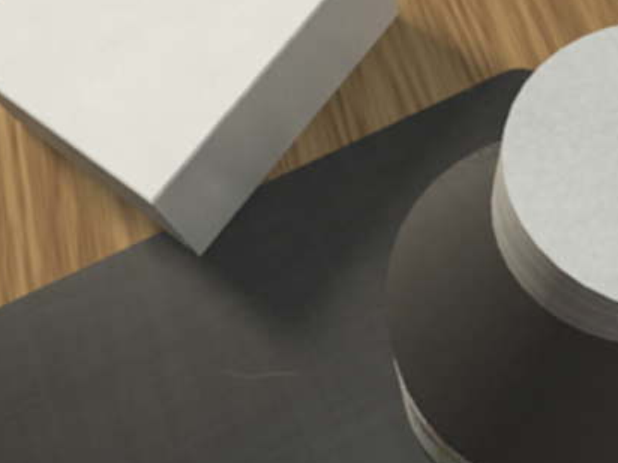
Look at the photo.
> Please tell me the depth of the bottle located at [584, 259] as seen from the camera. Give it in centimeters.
6.6 centimeters.
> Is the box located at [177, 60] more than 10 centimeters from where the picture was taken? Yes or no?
yes
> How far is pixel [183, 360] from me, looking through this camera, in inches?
About 9.4 inches from the camera.
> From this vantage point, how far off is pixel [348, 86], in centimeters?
It's roughly 26.5 centimeters from the lens.
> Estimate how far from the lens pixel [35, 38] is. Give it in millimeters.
It's roughly 232 millimeters from the lens.
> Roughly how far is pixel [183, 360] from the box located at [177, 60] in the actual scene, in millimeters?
Approximately 94 millimeters.
